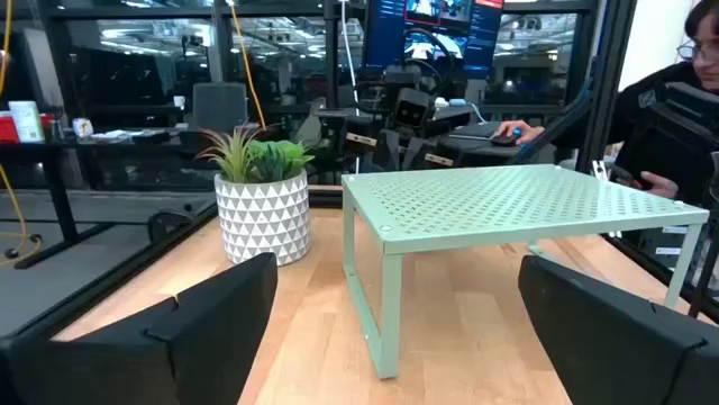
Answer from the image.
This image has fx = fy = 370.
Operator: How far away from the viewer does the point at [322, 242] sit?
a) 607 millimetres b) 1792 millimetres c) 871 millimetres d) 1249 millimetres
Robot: a
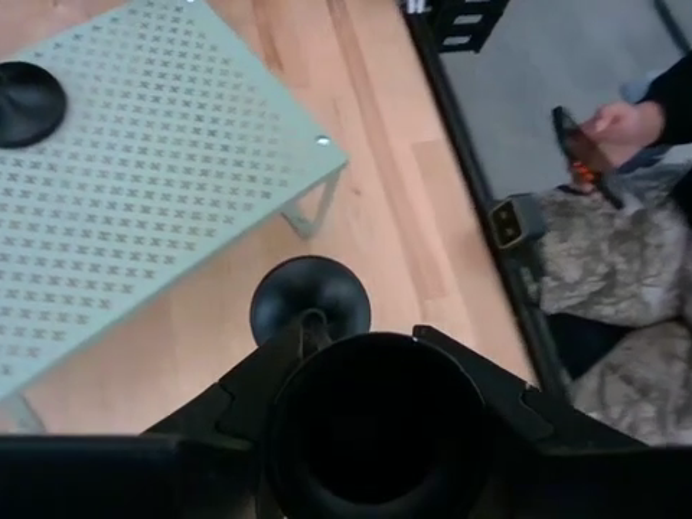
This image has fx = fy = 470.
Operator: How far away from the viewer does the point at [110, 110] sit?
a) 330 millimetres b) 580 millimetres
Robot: a
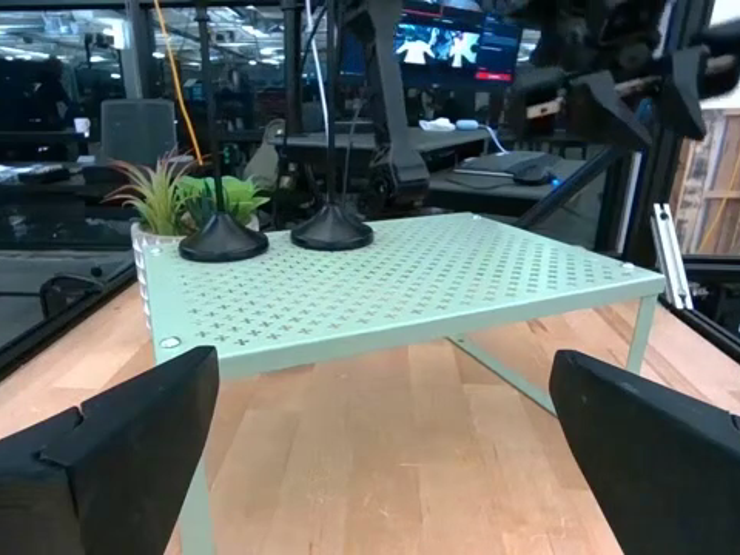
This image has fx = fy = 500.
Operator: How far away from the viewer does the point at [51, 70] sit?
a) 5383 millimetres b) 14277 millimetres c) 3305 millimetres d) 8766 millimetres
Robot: c
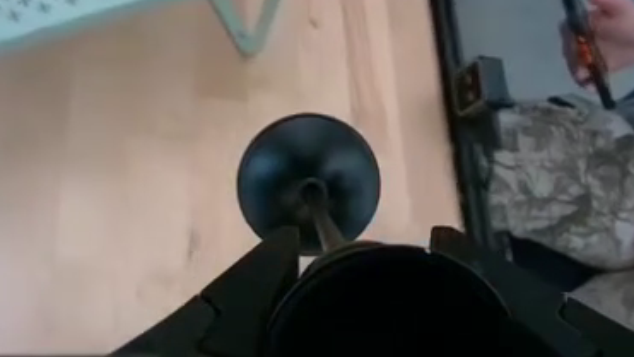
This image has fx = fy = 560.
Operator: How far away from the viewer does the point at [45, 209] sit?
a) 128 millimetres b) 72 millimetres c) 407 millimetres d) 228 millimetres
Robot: c
